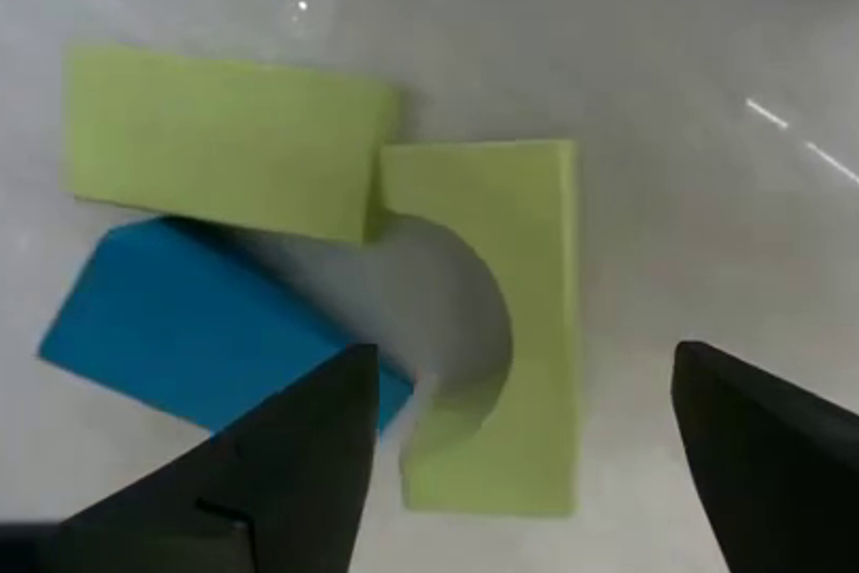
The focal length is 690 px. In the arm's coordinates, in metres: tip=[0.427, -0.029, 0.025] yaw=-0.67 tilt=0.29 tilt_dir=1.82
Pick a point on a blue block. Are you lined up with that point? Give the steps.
Blue block: at (181, 330)
Spot straight below the gripper: (544, 385)
Error right in the picture ≈ -0.066 m
Error up in the picture ≈ 0.004 m
Picture right, in the arm's axes = (cos(yaw), sin(yaw)) = (cos(-0.67), sin(-0.67)) = (0.784, -0.621)
Picture up, in the arm's axes = (-sin(yaw), cos(yaw)) = (0.621, 0.784)
Move = error right × picture right + error up × picture up = -0.066 × (0.784, -0.621) + 0.004 × (0.621, 0.784) = (-0.049, 0.044) m
New position = tip + move = (0.427, -0.029) + (-0.049, 0.044) = (0.378, 0.015) m
Length of the move = √((-0.049)² + 0.044²) = 0.066 m
Lined up (within 0.02 m)? 0.066 ≥ 0.02, so no
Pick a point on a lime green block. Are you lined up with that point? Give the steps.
Lime green block: at (223, 141)
Spot straight below the gripper: (544, 385)
Error right in the picture ≈ -0.058 m
Error up in the picture ≈ 0.037 m
Picture right, in the arm's axes = (cos(yaw), sin(yaw)) = (cos(-0.67), sin(-0.67)) = (0.784, -0.621)
Picture up, in the arm's axes = (-sin(yaw), cos(yaw)) = (0.621, 0.784)
Move = error right × picture right + error up × picture up = -0.058 × (0.784, -0.621) + 0.037 × (0.621, 0.784) = (-0.022, 0.065) m
New position = tip + move = (0.427, -0.029) + (-0.022, 0.065) = (0.405, 0.036) m
Length of the move = √((-0.022)² + 0.065²) = 0.069 m
Lined up (within 0.02 m)? 0.069 ≥ 0.02, so no
